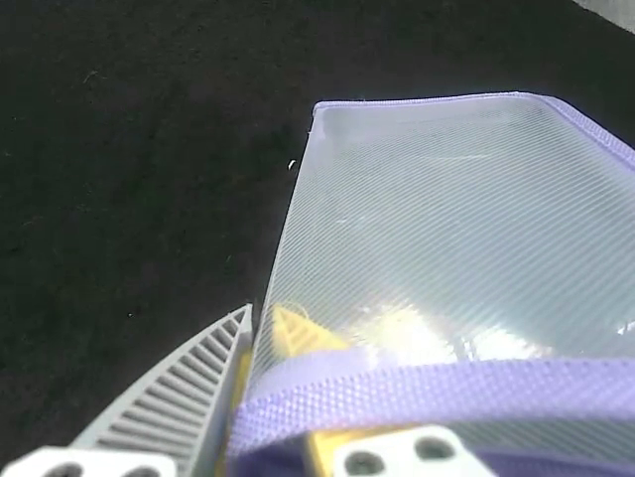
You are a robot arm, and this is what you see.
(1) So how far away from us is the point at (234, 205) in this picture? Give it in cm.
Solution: Roughly 22.8 cm
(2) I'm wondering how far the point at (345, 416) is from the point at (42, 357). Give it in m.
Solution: Roughly 0.175 m
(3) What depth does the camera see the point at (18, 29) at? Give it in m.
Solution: Roughly 0.249 m
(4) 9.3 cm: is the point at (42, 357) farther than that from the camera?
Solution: Yes
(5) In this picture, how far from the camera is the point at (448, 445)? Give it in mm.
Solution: Roughly 66 mm
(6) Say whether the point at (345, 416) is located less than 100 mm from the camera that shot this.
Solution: Yes
